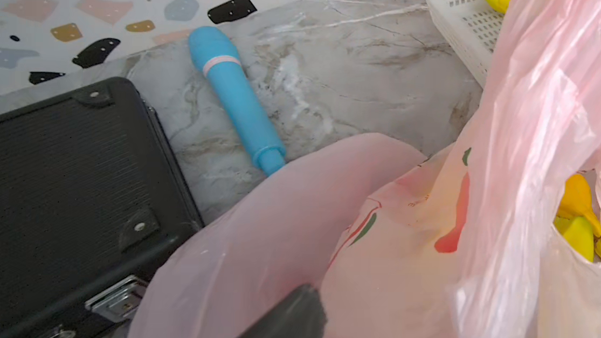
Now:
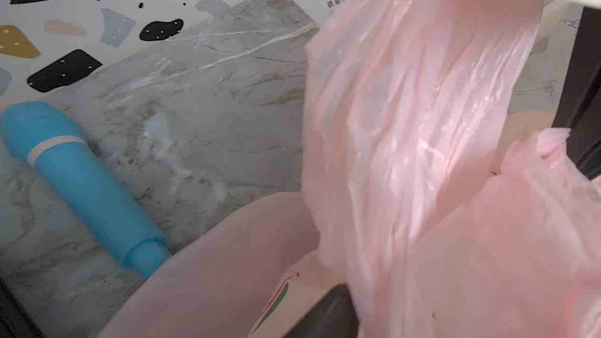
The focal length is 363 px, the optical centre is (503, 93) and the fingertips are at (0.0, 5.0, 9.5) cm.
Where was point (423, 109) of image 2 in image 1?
[573, 37]
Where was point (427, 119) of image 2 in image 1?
[572, 47]
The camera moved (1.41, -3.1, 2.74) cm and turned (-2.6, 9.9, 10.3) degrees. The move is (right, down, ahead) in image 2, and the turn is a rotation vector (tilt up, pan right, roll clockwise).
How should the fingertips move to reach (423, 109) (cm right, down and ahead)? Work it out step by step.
In image 1: (573, 37)
Lens distortion: small
Without the rotation = (573, 37) rotated by (2.6, -9.9, -10.3) degrees = (498, 15)
Parallax in y = 15 - 109 = -94 px
Pixels from centre = 15 - 93 = -78 px
Depth = (focal length * move down - pixels from centre * move ahead) / parallax = (363 * (-3.1) - (-78) * 2.74) / (-94) = (-1125.3 - (-213.72)) / (-94) = -911.58 / (-94) = 9.7 cm
Right of the camera = (x - centre x) * depth / focal length = (423 - 503) * 9.7 / 363 = -2.1 cm
Down from the camera = (y - centre y) * depth / focal length = (109 - 93) * 9.7 / 363 = 0.4 cm
Offset = (right, down, depth) - fingertips = (-2.1, 0.4, 9.7) - (0.0, 5.0, 9.5) = (-2.1, -4.6, 0.2) cm
If I closed now, would that point be between the fingertips? no
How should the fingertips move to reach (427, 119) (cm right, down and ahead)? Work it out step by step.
In image 1: (572, 47)
Lens distortion: small
Without the rotation = (572, 47) rotated by (2.6, -9.9, -10.3) degrees = (498, 25)
Parallax in y = 25 - 119 = -94 px
Pixels from centre = 25 - 93 = -68 px
Depth = (focal length * move down - pixels from centre * move ahead) / parallax = (363 * (-3.1) - (-68) * 2.74) / (-94) = (-1125.3 - (-186.32)) / (-94) = -938.98 / (-94) = 10.0 cm
Right of the camera = (x - centre x) * depth / focal length = (427 - 503) * 10.0 / 363 = -2.1 cm
Down from the camera = (y - centre y) * depth / focal length = (119 - 93) * 10.0 / 363 = 0.7 cm
Offset = (right, down, depth) - fingertips = (-2.1, 0.7, 10.0) - (0.0, 5.0, 9.5) = (-2.1, -4.3, 0.5) cm
If I closed now, would that point be between the fingertips? no
